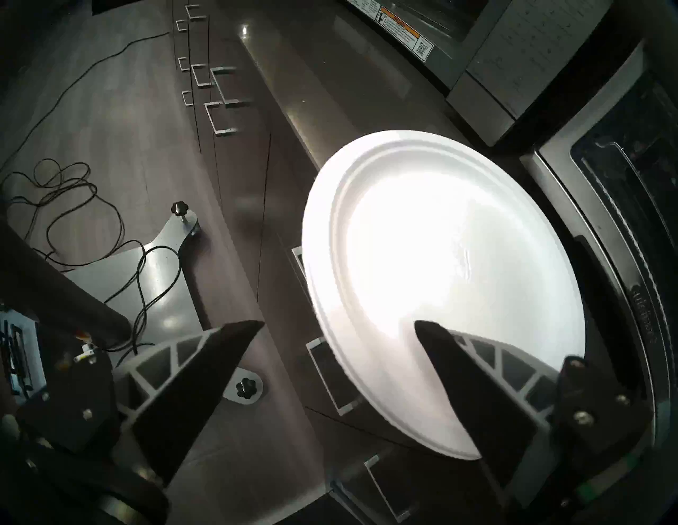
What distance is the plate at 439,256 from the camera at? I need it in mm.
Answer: 190 millimeters
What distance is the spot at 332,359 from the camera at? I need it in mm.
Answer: 322 millimeters
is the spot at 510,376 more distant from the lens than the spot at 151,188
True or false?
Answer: False
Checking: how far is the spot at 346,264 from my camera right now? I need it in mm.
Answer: 156 millimeters
